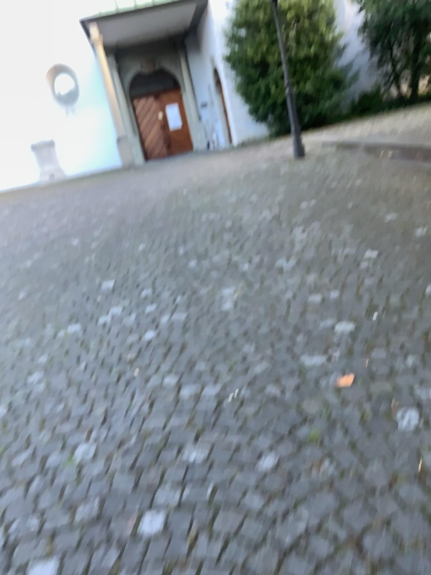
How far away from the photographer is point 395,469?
5.33 feet

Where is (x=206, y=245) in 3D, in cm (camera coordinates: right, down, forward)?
(-8, -36, 475)

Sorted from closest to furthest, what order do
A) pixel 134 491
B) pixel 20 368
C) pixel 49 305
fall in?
pixel 134 491 < pixel 20 368 < pixel 49 305

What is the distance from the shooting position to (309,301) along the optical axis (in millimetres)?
3029

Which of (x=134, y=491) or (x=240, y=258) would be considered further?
(x=240, y=258)

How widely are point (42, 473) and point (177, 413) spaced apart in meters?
0.61

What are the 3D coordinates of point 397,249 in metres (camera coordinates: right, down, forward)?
(1.35, -0.23, 3.54)

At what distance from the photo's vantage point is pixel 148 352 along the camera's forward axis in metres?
2.86

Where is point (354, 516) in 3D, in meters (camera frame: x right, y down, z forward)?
(0.44, 0.73, 1.49)

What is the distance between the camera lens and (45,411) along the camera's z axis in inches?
97.0

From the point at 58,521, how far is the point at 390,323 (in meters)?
1.81

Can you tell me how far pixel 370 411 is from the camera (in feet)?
6.33

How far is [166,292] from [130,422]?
166 centimetres

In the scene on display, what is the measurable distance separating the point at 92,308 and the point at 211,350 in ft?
4.70

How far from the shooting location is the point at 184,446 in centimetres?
197

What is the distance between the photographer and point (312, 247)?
3.98 m

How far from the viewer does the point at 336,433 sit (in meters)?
1.84

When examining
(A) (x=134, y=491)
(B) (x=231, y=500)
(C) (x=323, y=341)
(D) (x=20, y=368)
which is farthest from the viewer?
(D) (x=20, y=368)

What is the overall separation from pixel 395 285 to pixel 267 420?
1.40 m

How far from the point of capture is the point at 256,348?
8.61 ft

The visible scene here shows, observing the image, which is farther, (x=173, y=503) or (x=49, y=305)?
(x=49, y=305)

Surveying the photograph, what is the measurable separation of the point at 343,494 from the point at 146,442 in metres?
0.86

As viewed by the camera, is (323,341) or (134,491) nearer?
(134,491)
